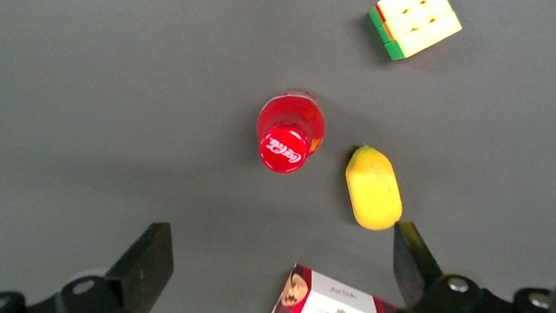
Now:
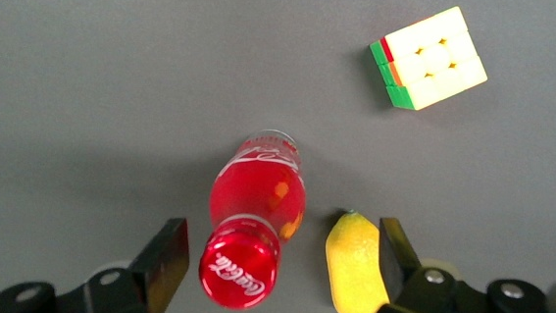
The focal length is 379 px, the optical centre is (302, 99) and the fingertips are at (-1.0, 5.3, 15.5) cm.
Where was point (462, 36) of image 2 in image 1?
out of view
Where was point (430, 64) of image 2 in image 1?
[415, 20]
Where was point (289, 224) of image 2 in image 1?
[315, 139]
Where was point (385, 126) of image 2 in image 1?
[387, 76]
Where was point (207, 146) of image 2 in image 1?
[245, 104]
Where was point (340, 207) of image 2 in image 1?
[355, 144]
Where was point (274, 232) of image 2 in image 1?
[302, 131]
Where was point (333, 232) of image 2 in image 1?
[351, 161]
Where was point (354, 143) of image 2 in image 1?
[362, 92]
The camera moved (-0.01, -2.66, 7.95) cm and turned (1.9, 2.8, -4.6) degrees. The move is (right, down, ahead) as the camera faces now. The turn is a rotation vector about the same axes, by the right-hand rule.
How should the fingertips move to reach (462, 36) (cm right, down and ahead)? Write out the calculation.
Match in image 1: out of view, so can't triangulate
Depth by eye ≈ 26.0 cm
Right of the camera = (x − centre x) × depth / focal length = (462 − 302) × 26.0 / 379 = 11.0 cm
Down from the camera = (y − centre y) × depth / focal length = (36 − 99) × 26.0 / 379 = -4.3 cm
From the fingertips = (right, down, depth) − fingertips = (11.0, -4.3, 26.0) − (-1.0, 5.3, 15.5) = (12.0, -9.6, 10.5) cm
Is that point where the fingertips would close? no
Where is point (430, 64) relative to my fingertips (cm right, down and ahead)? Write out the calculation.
Match in image 1: (415, 20)
Lens distortion: small
With the camera's turn undone = (415, 20) rotated by (-1.9, -2.8, 4.6) degrees = (400, 42)
Disparity in x = 400 − 430 = -30 px
Pixels from centre = 400 − 302 = 98 px
Depth = (focal length × move right − pixels from centre × move ahead) / disparity = (379 × (-0.01) − 98 × 7.95) / (-30) = (-3.79 − 779.1) / (-30) = -782.89 / (-30) = 26.1 cm
Right of the camera = (x − centre x) × depth / focal length = (430 − 302) × 26.1 / 379 = 8.8 cm
Down from the camera = (y − centre y) × depth / focal length = (64 − 99) × 26.1 / 379 = -2.4 cm
From the fingertips = (right, down, depth) − fingertips = (8.8, -2.4, 26.1) − (-1.0, 5.3, 15.5) = (9.8, -7.7, 10.6) cm
Is that point where the fingertips would close? no
